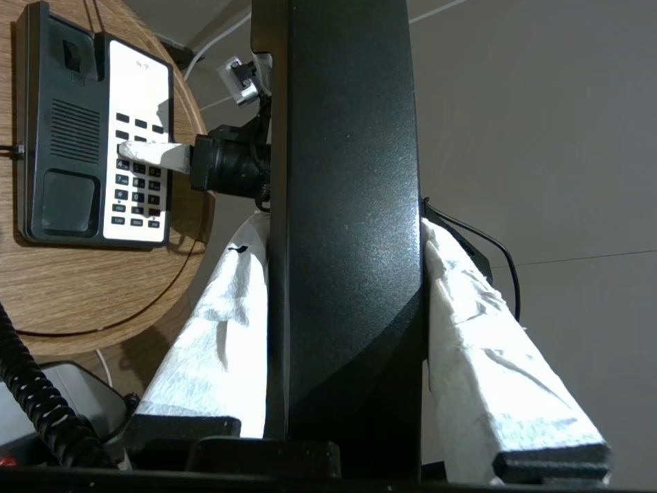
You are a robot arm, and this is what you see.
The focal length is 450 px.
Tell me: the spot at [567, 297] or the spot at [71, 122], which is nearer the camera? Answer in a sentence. From the camera's viewpoint, the closer of the spot at [567, 297] and the spot at [71, 122] is the spot at [71, 122].
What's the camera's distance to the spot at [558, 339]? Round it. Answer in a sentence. The depth of the spot at [558, 339] is 31 in.
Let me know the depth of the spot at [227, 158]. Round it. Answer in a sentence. Along the camera's viewing axis, the spot at [227, 158] is 17 in out.
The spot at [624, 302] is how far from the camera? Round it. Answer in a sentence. The depth of the spot at [624, 302] is 29 in.
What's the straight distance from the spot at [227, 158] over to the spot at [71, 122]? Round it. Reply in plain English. Straight-line distance, the spot at [227, 158] to the spot at [71, 122]: 6 in.
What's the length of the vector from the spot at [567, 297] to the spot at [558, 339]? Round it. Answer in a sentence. A string stretched from the spot at [567, 297] to the spot at [558, 339] would measure 3 in.
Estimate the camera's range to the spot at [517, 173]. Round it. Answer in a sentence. From the lens, the spot at [517, 173] is about 32 in away.
